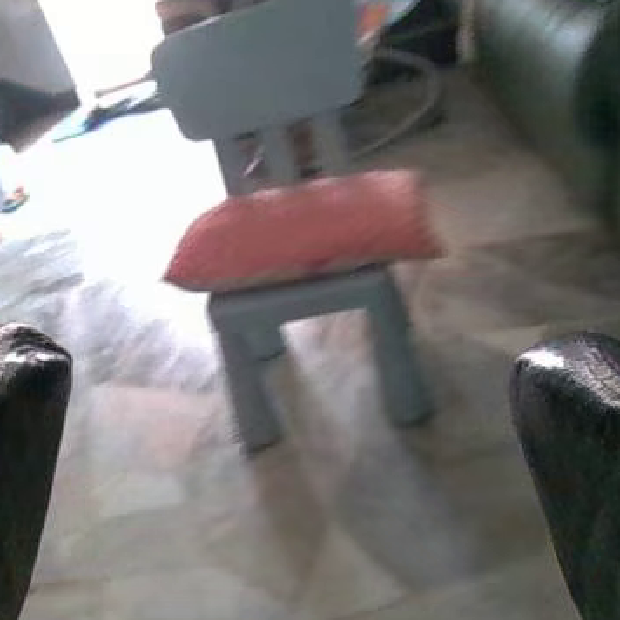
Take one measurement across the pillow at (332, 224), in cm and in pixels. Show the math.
Physical size ~ 39.6 cm
Opposite edges: (177, 251), (428, 209)
Size in the image = sqrt((428 - 177)**2 + (251 - 209)**2) = 254 px
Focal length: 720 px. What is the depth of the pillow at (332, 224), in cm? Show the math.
Distance = focal length * physical size / size in the image = 720 * 39.6 / 254 = 112.3 cm
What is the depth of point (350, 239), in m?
1.05
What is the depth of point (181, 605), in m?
1.04
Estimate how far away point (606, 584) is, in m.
0.08
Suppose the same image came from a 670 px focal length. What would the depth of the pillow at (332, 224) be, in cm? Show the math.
Distance = focal length * physical size / size in the image = 670 * 39.6 / 254 = 104.5 cm
